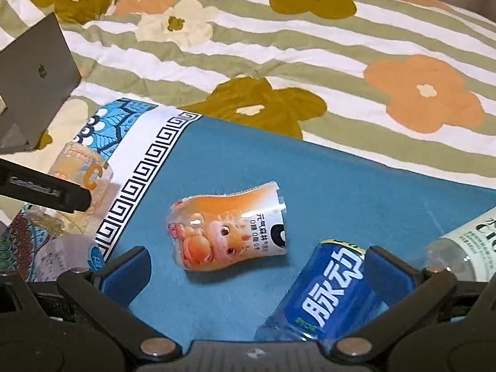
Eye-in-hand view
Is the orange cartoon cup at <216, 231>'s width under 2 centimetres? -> no
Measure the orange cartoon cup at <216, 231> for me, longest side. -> 8.0 centimetres
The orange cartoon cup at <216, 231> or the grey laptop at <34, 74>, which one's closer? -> the orange cartoon cup
